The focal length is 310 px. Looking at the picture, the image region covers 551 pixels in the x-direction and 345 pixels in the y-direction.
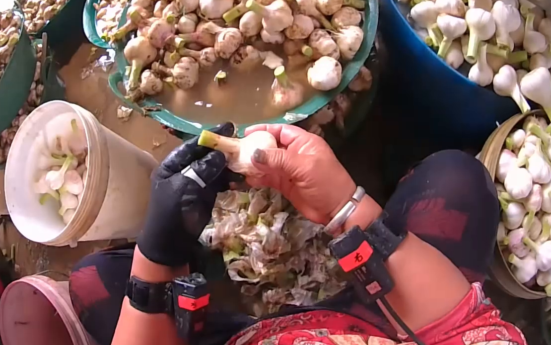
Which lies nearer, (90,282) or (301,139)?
(301,139)

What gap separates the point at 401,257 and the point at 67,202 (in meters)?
0.730

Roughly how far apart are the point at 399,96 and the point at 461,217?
1.557 ft

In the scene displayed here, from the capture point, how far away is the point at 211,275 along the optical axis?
2.228ft

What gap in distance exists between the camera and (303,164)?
0.283 meters

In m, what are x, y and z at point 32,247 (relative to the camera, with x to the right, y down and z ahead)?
(-0.918, 0.321, 0.874)

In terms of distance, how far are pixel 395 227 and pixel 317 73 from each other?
0.841 feet

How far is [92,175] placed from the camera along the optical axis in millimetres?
484

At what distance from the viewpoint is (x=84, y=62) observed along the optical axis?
99.6cm

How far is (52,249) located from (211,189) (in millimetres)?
960

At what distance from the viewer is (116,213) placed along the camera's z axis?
60.0cm

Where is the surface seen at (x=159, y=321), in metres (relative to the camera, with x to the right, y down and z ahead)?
(-0.116, 0.159, 0.276)

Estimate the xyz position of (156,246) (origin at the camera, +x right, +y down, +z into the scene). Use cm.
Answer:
(-11.9, 7.8, 28.8)

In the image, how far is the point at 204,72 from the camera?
1.644 feet

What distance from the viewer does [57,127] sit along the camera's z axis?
0.613 meters

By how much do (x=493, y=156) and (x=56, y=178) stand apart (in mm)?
866

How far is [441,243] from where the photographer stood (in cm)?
28.7

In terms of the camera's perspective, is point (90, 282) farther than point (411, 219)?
Yes

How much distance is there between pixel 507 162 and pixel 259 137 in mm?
366

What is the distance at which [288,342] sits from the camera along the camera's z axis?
0.951ft
